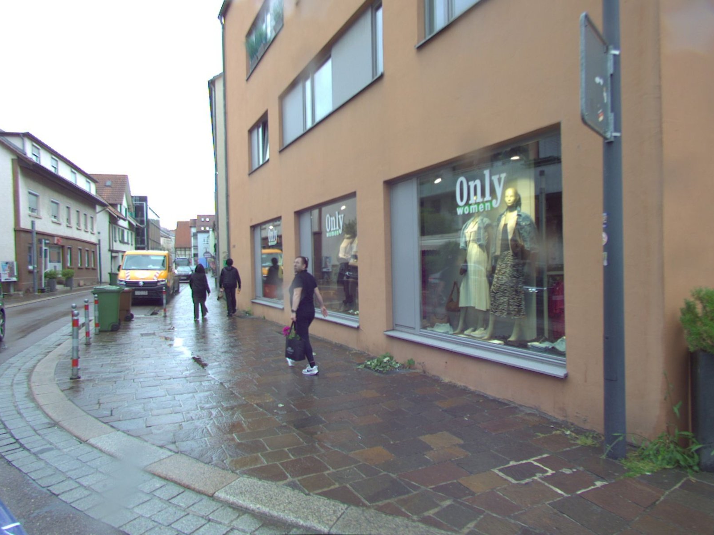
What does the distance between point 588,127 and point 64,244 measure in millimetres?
33894

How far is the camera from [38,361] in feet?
23.3

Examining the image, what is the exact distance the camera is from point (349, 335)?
783cm

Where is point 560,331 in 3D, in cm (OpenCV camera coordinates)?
(250, 76, 566)

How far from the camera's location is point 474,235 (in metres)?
5.96

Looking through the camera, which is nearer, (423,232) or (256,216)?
(423,232)

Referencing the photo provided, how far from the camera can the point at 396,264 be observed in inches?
264

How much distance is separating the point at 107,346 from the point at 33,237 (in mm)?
17680

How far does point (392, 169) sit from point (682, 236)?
3.79m

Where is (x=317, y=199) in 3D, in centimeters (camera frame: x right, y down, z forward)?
(-80, -134, 887)

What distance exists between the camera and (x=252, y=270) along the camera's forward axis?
13475mm

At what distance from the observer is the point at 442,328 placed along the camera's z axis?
20.7 feet

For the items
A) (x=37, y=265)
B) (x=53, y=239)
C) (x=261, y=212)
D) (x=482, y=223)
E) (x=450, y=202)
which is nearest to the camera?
(x=482, y=223)

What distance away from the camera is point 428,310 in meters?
6.40

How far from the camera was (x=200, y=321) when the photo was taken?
12862mm

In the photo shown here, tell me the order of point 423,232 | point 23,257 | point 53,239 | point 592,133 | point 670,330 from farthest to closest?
1. point 53,239
2. point 23,257
3. point 423,232
4. point 592,133
5. point 670,330

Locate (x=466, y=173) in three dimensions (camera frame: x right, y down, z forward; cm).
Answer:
(140, -117, 580)

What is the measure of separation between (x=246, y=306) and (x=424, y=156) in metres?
9.71

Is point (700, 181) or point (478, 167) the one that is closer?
point (700, 181)

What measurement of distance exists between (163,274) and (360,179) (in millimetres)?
13687

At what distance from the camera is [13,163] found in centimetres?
2269

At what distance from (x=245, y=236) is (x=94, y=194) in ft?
100

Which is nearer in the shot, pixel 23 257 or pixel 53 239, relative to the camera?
pixel 23 257
